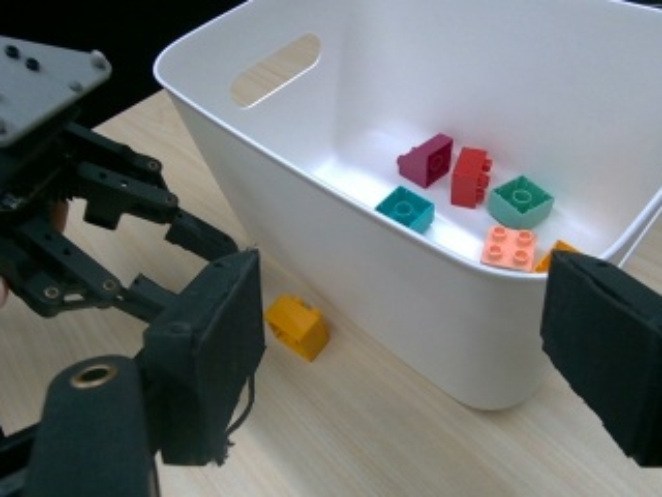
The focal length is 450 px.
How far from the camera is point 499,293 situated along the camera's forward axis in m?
0.140

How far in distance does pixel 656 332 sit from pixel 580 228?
0.273m

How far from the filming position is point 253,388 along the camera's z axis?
282 mm

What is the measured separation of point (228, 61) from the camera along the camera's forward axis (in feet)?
0.964

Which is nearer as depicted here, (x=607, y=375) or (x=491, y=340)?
(x=607, y=375)

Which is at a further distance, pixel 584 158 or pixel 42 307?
pixel 584 158

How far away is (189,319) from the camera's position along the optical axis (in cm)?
7.4

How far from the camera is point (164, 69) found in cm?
25.7

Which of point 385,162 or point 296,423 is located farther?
point 385,162

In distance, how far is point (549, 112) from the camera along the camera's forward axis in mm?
279

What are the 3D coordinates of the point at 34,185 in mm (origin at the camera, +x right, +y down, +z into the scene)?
(-132, -28, 210)

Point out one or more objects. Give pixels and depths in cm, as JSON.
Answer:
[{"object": "maroon brick", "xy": [425, 158], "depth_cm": 33.2}, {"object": "green brick", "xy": [520, 199], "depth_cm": 31.2}, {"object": "red brick", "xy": [468, 177], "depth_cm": 31.3}]

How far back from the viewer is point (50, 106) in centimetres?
17.5

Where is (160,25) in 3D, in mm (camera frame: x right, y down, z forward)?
(-251, -330, 682)

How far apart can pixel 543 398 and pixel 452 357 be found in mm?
85

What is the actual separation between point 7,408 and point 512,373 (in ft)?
1.041

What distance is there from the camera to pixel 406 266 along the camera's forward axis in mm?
166

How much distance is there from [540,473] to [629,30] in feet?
0.757
